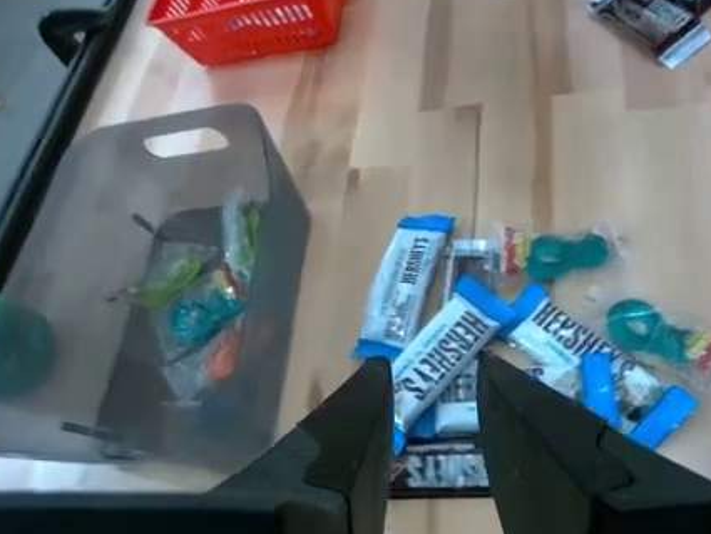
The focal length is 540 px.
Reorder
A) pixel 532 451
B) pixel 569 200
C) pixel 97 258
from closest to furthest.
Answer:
1. pixel 532 451
2. pixel 569 200
3. pixel 97 258

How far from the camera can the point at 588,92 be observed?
331 millimetres

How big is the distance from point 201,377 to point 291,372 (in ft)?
0.176

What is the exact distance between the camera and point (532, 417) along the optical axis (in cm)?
7.5

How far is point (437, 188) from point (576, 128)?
90mm

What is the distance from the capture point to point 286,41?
43.6cm

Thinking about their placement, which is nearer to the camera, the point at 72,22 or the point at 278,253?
the point at 278,253

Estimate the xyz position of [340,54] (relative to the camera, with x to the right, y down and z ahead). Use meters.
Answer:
(-0.011, -0.164, 0.426)

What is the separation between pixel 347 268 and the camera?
33.0 cm

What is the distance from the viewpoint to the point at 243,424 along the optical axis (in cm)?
26.5

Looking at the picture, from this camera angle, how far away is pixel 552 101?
0.337 meters

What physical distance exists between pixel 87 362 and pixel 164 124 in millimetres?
160

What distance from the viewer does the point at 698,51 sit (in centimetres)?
31.7

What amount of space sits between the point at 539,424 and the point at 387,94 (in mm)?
347

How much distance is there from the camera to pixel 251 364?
27.2 cm

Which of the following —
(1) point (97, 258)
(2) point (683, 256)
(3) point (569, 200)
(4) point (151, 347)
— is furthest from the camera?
(1) point (97, 258)

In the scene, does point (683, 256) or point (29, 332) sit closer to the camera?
point (683, 256)

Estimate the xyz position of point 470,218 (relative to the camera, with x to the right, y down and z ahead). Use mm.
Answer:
(68, -28, 317)

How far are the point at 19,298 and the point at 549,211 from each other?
29.9 centimetres

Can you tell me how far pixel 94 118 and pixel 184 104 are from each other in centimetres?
9.7

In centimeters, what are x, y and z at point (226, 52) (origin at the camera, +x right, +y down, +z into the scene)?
(-10.5, -17.5, 45.5)

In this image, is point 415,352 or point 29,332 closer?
point 415,352

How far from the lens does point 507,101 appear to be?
1.145 feet
